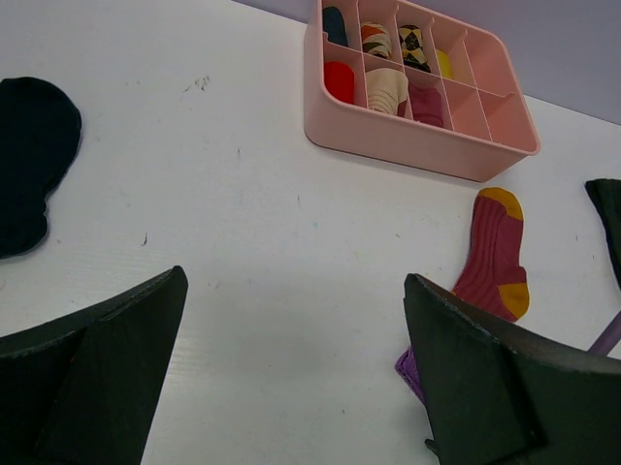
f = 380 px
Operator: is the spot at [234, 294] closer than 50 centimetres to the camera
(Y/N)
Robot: Y
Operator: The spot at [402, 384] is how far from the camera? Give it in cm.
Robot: 37.7
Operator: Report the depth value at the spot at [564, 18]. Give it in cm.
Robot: 56.6
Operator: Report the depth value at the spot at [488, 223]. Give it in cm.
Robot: 49.9
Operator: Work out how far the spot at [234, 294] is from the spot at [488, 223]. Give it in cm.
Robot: 34.6
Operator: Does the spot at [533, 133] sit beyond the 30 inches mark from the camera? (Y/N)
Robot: N
